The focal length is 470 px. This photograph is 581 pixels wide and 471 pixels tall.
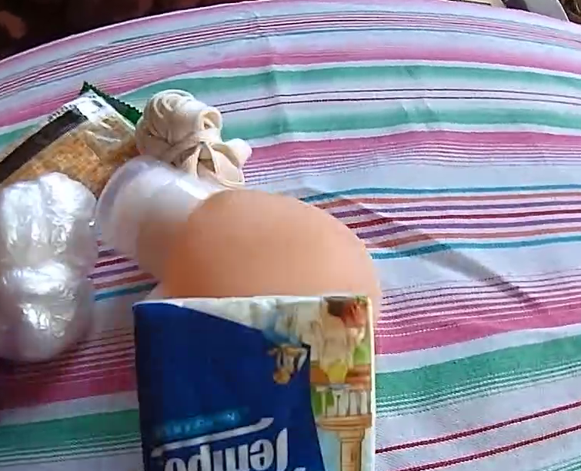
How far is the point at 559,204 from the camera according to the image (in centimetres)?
20.2

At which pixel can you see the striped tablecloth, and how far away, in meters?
(569,290), 0.171 meters

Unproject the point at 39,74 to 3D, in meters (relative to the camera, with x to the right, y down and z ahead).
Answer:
(-0.165, -0.122, 0.283)

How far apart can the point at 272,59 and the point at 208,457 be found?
236 mm

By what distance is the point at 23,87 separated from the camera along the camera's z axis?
0.276m

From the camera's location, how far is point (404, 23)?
12.12 inches

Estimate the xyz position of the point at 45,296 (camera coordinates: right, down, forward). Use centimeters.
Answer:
(-8.1, 1.6, 14.1)

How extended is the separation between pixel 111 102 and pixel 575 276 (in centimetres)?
21.9

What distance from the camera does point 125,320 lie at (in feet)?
0.527

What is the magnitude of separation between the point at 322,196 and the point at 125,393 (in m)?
0.110

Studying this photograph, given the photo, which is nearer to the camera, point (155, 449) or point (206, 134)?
point (155, 449)

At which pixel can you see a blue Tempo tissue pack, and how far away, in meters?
[246,442], 0.092 meters

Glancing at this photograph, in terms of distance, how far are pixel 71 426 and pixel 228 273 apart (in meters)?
0.074

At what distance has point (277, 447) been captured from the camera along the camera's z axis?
9.2cm

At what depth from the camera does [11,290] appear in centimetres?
13.7

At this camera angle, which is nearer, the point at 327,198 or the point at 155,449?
the point at 155,449

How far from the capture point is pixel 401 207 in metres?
0.194

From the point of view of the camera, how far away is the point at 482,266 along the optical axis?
0.579 feet

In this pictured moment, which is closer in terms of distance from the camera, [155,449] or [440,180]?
[155,449]

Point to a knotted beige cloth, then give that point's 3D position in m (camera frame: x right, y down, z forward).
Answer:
(185, 136), at (-0.040, -0.041, 0.182)

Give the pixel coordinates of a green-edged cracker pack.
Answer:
(45, 166)

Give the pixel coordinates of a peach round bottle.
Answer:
(268, 247)
